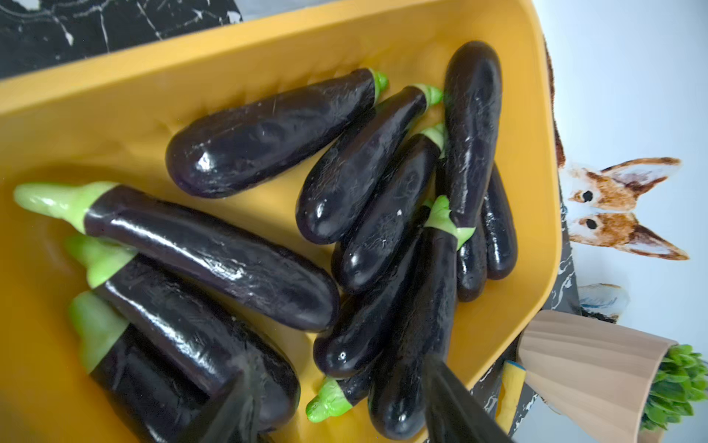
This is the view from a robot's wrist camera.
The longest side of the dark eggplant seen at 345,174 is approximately 130 millimeters.
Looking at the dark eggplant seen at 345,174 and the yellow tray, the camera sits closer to the yellow tray.
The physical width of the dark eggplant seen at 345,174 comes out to 36 millimeters.
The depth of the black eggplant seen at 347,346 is 154 millimeters.
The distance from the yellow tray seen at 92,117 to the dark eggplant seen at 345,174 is 113 millimeters.
